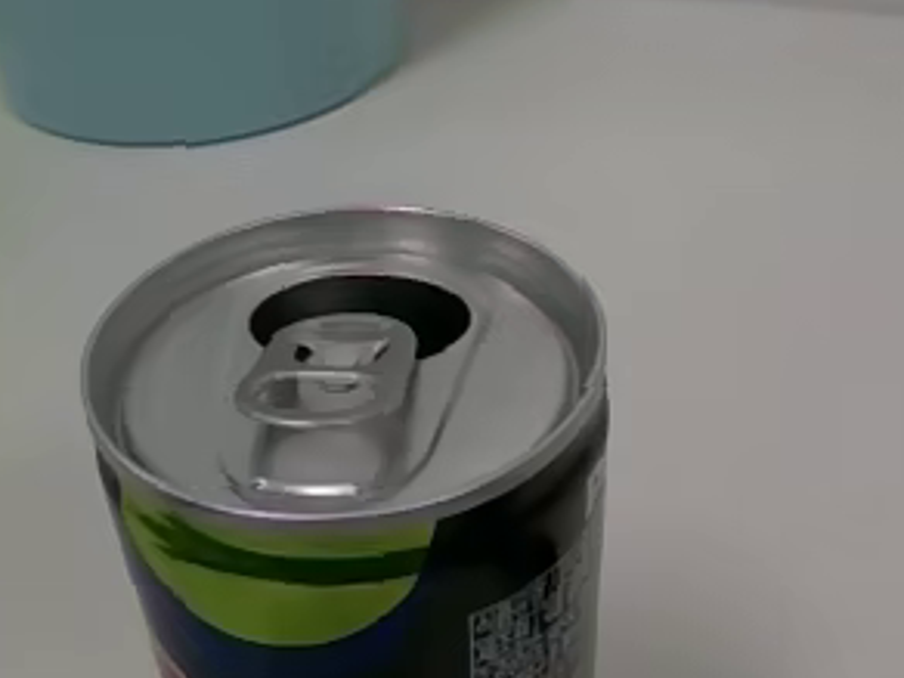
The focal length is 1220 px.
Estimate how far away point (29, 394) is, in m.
0.292
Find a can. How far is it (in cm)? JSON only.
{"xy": [363, 527], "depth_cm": 10.3}
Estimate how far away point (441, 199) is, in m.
0.349
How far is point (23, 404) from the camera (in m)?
0.289
